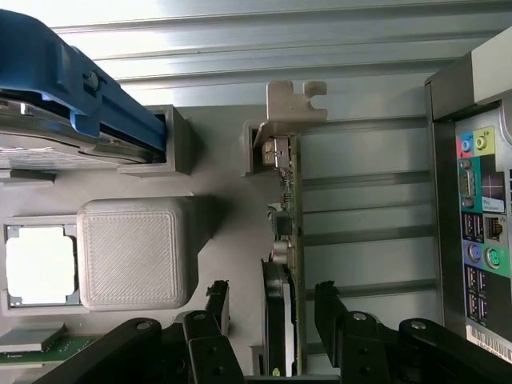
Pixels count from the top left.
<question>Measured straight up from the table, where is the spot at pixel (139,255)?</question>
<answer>About 142 millimetres</answer>
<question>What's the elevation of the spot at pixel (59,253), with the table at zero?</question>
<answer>About 15 millimetres</answer>
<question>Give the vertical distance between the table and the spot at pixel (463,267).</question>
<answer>About 19 millimetres</answer>
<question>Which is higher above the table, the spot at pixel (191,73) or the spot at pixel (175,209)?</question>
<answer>The spot at pixel (175,209)</answer>
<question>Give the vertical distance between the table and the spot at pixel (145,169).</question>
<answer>About 41 millimetres</answer>
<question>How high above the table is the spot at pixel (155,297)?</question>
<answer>About 142 millimetres</answer>
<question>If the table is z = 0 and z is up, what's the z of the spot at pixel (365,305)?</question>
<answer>About 0 millimetres</answer>
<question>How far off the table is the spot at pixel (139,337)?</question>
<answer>About 131 millimetres</answer>
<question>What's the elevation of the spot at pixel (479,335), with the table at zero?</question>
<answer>About 29 millimetres</answer>
